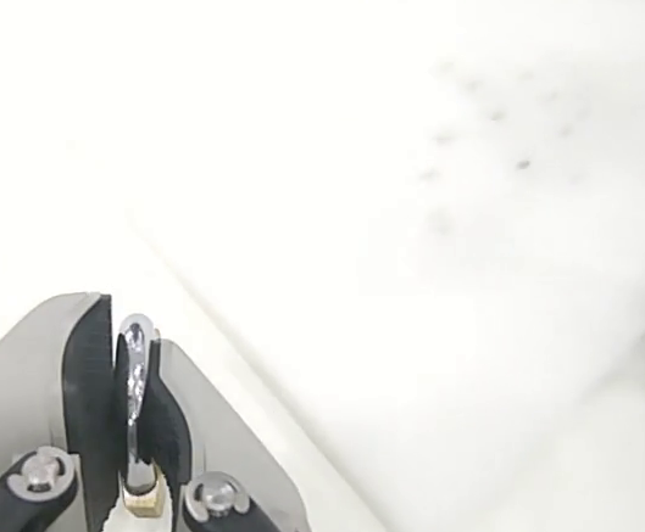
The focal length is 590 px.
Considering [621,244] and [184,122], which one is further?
[621,244]

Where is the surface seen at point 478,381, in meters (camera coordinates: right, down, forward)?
(0.052, 0.040, 0.219)

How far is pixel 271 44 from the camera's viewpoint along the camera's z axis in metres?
0.263

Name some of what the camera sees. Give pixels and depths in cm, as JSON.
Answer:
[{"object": "silver shackle", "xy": [133, 375], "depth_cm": 10.4}]

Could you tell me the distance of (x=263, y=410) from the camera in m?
0.188

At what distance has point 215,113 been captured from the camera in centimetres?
23.6

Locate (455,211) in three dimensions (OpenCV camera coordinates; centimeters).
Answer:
(4.8, -2.0, 25.0)

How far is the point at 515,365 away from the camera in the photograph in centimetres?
22.7

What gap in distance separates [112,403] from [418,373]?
132 millimetres

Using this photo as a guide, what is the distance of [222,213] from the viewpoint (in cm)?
21.6

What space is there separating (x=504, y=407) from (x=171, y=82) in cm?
17.3

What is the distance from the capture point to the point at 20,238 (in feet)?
0.608

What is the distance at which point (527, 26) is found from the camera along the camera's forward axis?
0.316m

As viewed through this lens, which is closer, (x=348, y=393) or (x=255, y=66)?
(x=348, y=393)

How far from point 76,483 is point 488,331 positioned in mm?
178

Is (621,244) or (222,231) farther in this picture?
(621,244)

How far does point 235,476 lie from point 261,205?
0.143m

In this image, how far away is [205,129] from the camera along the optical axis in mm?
232
